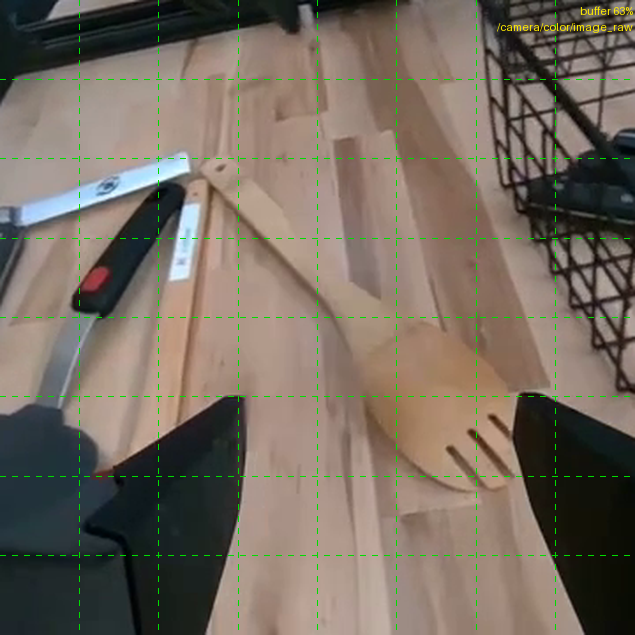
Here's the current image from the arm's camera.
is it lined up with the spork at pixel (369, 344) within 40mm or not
Nope
